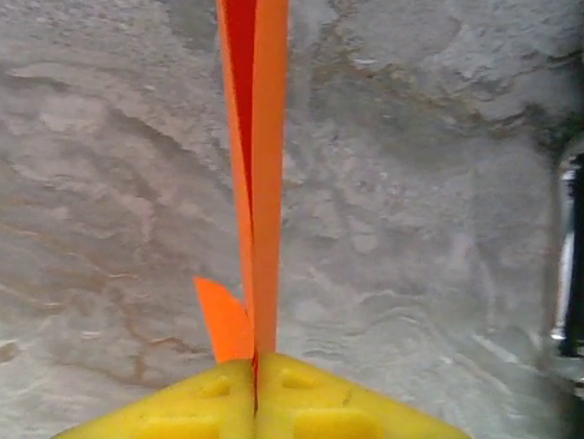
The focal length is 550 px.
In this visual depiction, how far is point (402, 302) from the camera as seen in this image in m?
0.236

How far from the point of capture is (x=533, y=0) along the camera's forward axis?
0.274 m

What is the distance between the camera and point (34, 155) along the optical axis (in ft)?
0.637

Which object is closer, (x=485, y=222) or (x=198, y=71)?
(x=198, y=71)

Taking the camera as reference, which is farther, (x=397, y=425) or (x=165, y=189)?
(x=165, y=189)

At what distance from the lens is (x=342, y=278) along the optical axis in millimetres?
229

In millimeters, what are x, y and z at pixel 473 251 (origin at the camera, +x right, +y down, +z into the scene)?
(79, 14, 249)

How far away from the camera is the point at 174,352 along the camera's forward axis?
205 mm

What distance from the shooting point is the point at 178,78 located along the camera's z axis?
0.702ft

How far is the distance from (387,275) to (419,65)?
0.096 metres

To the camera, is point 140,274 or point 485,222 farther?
point 485,222

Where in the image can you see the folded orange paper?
(270, 78)

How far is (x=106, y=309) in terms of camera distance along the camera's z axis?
0.651 feet

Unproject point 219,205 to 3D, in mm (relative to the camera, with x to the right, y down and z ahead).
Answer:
(-29, -6, 215)

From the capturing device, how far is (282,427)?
0.230 feet

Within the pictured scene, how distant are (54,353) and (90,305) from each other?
0.020 metres

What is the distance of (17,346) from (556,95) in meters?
0.261

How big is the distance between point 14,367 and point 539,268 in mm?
221
